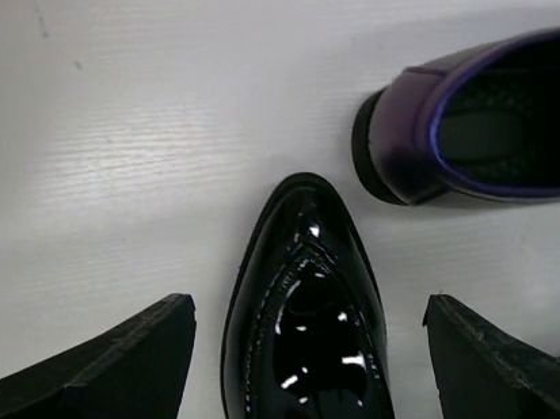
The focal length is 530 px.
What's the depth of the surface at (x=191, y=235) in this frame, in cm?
~31.7 cm

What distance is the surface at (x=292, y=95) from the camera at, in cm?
~31.4 cm

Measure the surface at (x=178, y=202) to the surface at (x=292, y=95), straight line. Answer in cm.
~9.1 cm

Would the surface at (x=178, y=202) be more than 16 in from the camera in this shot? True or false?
false

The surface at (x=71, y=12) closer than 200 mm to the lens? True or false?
false

